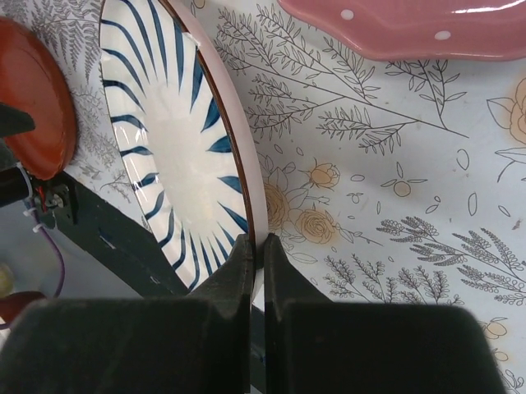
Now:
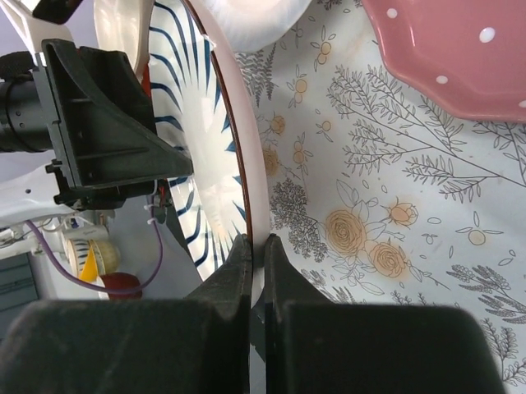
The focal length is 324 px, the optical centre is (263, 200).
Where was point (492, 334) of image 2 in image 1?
[426, 279]
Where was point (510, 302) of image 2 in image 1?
[439, 247]
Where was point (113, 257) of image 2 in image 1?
[3, 277]
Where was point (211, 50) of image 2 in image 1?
moved
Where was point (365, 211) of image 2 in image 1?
[283, 178]
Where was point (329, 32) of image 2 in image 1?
out of view
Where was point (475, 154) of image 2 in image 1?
[391, 100]
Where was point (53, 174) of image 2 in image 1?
out of view
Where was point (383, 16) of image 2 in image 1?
out of view
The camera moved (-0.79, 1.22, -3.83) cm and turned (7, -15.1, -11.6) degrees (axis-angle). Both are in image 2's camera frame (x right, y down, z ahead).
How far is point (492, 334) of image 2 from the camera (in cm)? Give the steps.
In image 1: (426, 279)
Lens distortion: small
With the camera's turn undone = (426, 279) rotated by (-7, 15.1, 11.6) degrees = (534, 392)
Shift in y = 392 − 334 = 58 px
Pixels from centre = 392 − 200 = 192 px
Depth = (focal length × move down − pixels from centre × move ahead) / shift = (324 × 1.22 − 192 × (-3.83)) / 58 = (395.28 − (-735.36)) / 58 = 1130.64 / 58 = 19.5 cm
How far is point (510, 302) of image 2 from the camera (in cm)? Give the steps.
In image 1: (439, 247)
Lens distortion: small
With the camera's turn undone = (439, 247) rotated by (-7, 15.1, 11.6) degrees = (559, 357)
Shift in y = 357 − 302 = 55 px
Pixels from centre = 357 − 200 = 157 px
Depth = (focal length × move down − pixels from centre × move ahead) / shift = (324 × 1.22 − 157 × (-3.83)) / 55 = (395.28 − (-601.31)) / 55 = 996.59 / 55 = 18.1 cm
